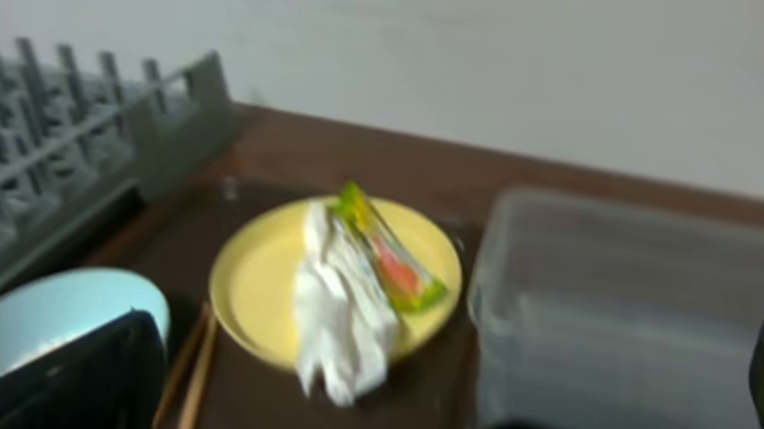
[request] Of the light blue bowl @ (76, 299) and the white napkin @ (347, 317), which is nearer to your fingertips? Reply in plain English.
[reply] Comparing distances from the fingertips to the light blue bowl and to the white napkin, the shorter one belongs to the white napkin.
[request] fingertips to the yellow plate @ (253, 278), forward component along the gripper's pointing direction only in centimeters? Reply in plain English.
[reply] The forward distance from the fingertips along the tool axis to the yellow plate is 30.5 centimetres.
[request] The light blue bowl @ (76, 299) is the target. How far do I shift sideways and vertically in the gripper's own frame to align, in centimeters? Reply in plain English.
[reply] The in-plane displacement from the gripper axis to the light blue bowl @ (76, 299) amounts to 25.2 centimetres to the left and 18.6 centimetres down.
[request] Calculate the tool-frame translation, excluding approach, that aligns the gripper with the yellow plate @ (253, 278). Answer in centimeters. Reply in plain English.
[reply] The in-plane displacement from the gripper axis to the yellow plate @ (253, 278) amounts to 15.4 centimetres to the left and 21.2 centimetres down.
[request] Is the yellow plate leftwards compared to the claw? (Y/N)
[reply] Y
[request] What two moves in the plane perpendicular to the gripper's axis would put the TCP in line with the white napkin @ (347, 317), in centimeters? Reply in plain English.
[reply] Aligning the claw with the white napkin @ (347, 317) in the gripper frame takes 7.1 centimetres to the left and 19.9 centimetres down.
